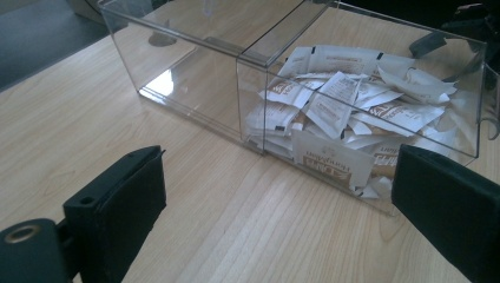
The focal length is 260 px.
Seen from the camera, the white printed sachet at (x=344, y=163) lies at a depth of 21 cm.
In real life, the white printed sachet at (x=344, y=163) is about 7 cm long.
